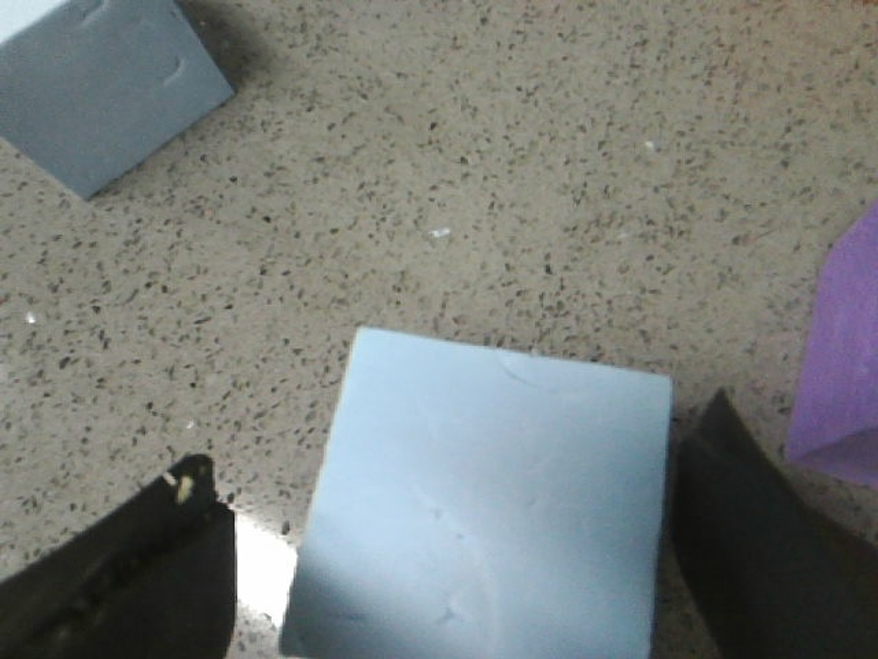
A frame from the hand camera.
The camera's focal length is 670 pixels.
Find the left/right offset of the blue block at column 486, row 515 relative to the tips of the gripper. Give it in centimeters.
Right: 0.6 centimetres
